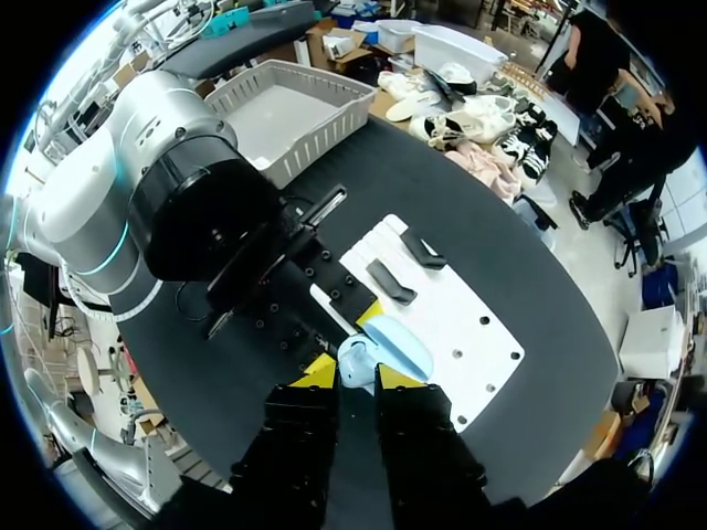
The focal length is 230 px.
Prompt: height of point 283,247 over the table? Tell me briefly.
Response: Its height is 7.2 inches.

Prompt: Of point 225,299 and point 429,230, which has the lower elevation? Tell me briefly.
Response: It's point 429,230.

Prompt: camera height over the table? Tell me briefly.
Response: It's 12.0 inches up.

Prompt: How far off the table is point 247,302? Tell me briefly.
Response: Its height is 7.0 inches.

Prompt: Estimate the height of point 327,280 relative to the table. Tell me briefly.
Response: Its height is 6.8 inches.

